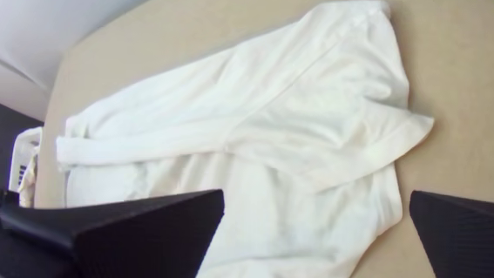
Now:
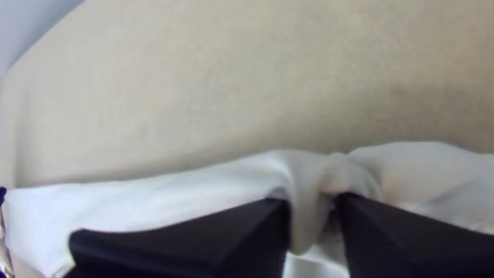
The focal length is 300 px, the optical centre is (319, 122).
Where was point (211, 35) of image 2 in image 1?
out of view
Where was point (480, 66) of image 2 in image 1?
out of view
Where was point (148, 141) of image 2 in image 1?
[228, 35]
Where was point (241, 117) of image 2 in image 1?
[283, 15]
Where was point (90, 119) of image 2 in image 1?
[182, 39]
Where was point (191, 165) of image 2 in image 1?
[254, 38]
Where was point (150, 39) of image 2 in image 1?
out of view
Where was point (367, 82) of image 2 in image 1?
out of view
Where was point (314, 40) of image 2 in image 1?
out of view
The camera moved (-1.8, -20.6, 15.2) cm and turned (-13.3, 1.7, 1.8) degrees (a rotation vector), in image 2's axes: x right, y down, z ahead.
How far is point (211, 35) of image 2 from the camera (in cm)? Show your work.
In image 1: out of view, so can't triangulate
Depth ~ 17.2 cm
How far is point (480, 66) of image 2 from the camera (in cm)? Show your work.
In image 1: out of view, so can't triangulate
Depth ~ 12.5 cm
